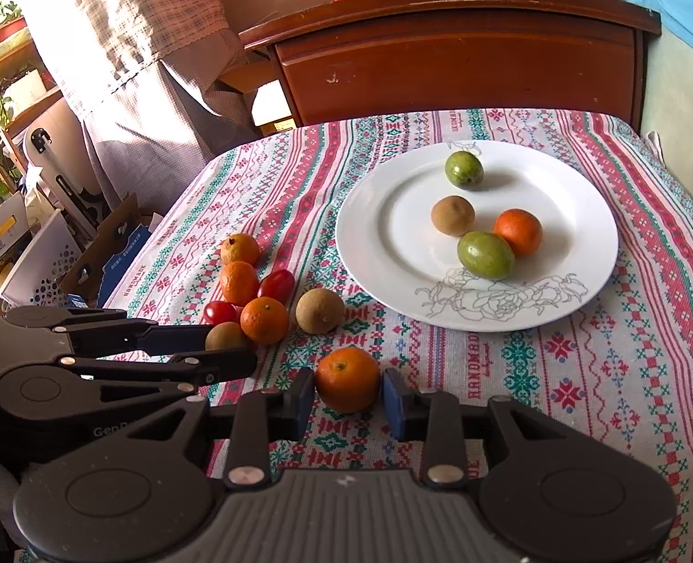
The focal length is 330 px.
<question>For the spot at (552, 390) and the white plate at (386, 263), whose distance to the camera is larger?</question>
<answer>white plate at (386, 263)</answer>
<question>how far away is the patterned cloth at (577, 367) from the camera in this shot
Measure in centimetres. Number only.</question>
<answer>14.1</answer>
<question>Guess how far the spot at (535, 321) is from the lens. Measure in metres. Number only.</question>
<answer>0.152</answer>
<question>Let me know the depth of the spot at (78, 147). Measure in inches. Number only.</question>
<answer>22.1</answer>
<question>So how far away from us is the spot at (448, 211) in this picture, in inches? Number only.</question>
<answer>8.1</answer>
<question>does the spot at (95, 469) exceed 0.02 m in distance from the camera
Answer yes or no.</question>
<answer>yes</answer>
